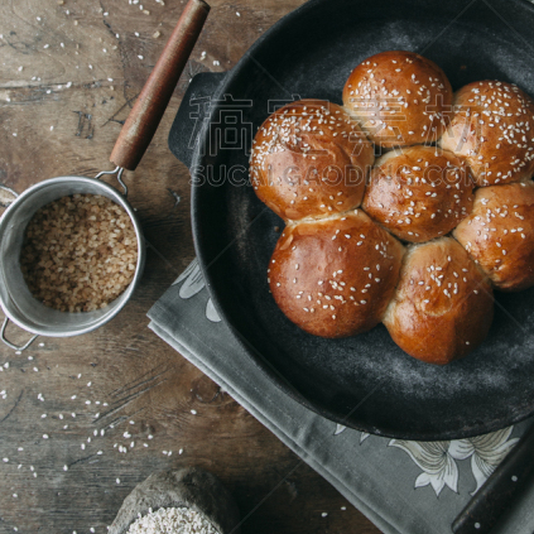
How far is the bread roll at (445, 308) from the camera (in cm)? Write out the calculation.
Opposite edges: (440, 237), (439, 364)
True size ≈ 7.8 cm
Size in the image = √((440 − 439)² + (364 − 237)²) = 127 px
Focal length ≈ 1370 px
Depth = focal length × true size / size in the image = 1370 × 7.8 / 127 = 84.1 cm
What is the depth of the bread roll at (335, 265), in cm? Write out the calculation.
Opposite edges: (267, 273), (399, 273)
True size ≈ 8.1 cm
Size in the image = 399 − 267 = 132 px
Depth = focal length × true size / size in the image = 1370 × 8.1 / 132 = 84.1 cm
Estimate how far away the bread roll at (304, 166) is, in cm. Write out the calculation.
Opposite edges: (249, 159), (374, 159)
True size ≈ 7.7 cm
Size in the image = 374 − 249 = 125 px
Depth = focal length × true size / size in the image = 1370 × 7.7 / 125 = 84.4 cm
